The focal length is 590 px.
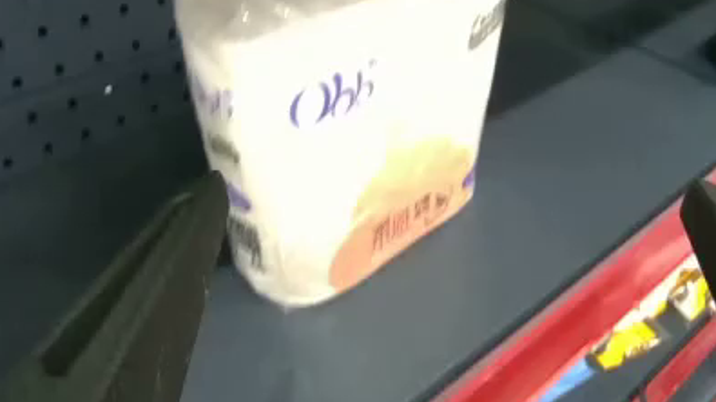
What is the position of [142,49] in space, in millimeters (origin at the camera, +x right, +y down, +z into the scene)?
(-156, -109, 451)

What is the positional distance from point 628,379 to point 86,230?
66.9cm

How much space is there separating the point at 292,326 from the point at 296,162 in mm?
118

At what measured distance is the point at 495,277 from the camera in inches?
13.69

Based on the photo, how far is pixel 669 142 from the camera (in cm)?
42.8

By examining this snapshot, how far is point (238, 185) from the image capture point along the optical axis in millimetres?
267

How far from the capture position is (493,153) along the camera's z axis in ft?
1.414

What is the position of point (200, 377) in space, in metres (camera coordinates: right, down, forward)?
(-0.083, 0.094, 0.321)

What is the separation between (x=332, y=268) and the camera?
0.324 meters

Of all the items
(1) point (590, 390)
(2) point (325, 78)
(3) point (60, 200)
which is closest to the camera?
(2) point (325, 78)

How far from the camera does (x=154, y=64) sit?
46.1cm

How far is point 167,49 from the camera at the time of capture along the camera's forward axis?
0.461 metres

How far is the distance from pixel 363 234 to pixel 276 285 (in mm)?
54

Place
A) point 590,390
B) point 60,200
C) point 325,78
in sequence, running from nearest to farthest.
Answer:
1. point 325,78
2. point 60,200
3. point 590,390

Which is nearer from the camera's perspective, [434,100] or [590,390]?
[434,100]

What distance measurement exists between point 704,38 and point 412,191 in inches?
15.26

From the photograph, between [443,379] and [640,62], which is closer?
[443,379]

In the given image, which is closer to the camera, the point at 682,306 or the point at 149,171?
the point at 149,171

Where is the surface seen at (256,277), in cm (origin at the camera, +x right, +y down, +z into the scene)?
(-5.4, 4.1, 32.2)

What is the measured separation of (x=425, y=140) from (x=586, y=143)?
18.8 centimetres

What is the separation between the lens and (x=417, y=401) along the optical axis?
299mm

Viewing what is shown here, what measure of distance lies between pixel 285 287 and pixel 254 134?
4.36 inches

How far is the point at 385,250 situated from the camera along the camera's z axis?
34.2 cm
